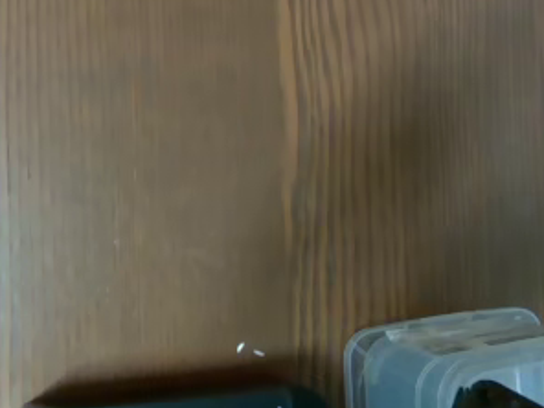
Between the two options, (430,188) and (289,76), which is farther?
(430,188)

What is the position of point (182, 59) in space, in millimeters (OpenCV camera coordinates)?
(-54, -86, 352)

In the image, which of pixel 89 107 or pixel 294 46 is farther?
pixel 294 46

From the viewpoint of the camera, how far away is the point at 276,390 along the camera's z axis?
364mm

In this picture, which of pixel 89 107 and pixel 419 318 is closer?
pixel 89 107

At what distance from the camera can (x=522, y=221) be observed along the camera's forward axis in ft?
1.418

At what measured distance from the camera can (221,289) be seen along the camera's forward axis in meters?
0.361

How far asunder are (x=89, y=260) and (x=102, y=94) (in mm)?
96

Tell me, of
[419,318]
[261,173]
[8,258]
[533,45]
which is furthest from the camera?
[533,45]

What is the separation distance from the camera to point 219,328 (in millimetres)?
360

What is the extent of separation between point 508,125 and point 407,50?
0.089m

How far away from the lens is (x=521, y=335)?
39.7 centimetres

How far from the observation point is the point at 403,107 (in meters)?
0.404

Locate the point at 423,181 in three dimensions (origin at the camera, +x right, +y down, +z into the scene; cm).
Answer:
(9.6, -1.5, 40.8)

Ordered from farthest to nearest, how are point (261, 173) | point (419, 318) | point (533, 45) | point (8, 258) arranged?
point (533, 45), point (419, 318), point (261, 173), point (8, 258)

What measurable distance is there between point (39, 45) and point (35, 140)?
0.179 ft

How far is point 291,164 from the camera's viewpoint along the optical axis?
377 mm

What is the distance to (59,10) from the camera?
328 mm

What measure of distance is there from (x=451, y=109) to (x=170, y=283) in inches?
8.60

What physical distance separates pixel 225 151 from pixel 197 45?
0.216ft

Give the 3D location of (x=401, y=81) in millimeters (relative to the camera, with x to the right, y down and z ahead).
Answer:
(82, -79, 404)

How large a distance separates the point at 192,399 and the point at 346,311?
0.112m

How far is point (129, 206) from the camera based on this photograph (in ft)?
1.121
